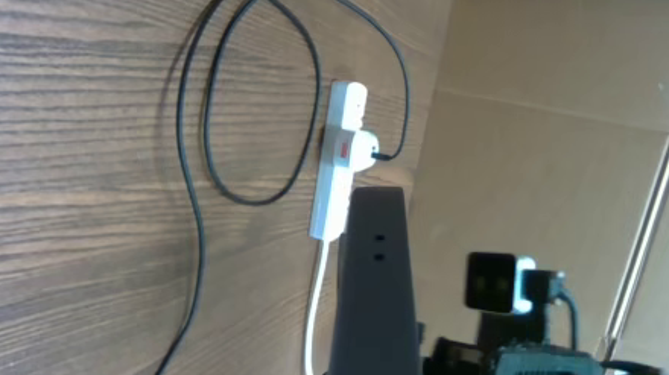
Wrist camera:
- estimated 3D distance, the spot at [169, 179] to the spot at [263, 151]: 12.8 cm
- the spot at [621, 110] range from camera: 81.6 cm
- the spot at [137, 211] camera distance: 40.5 cm
